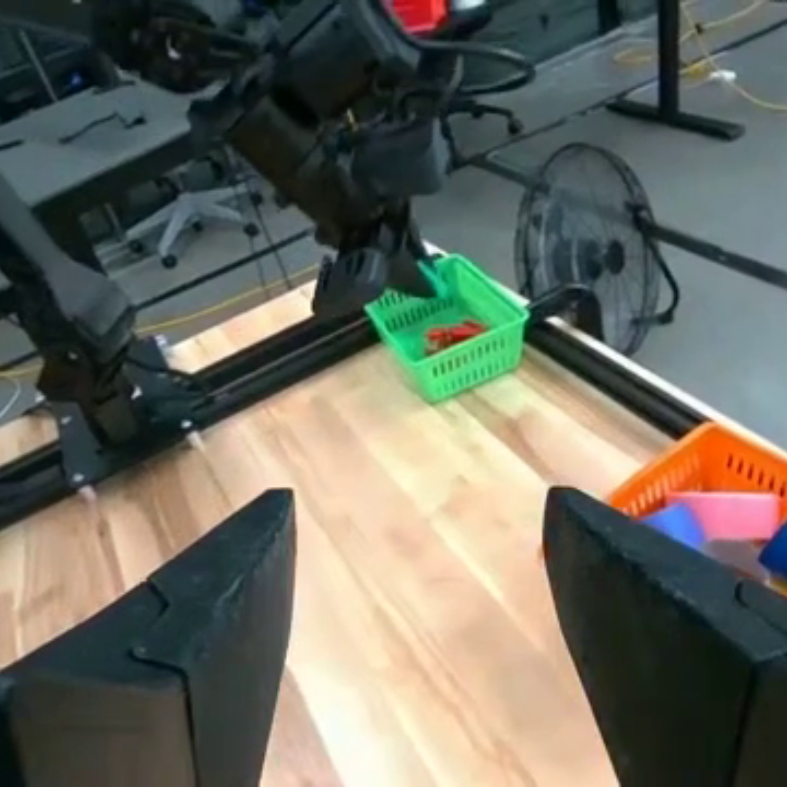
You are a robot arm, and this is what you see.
> Left of the end effector or right of it, where's the orange basket seen at x=715, y=460?
right
> How much more must the gripper move forward for its fingers to be level with the orange basket seen at x=715, y=460?
approx. 30.9cm
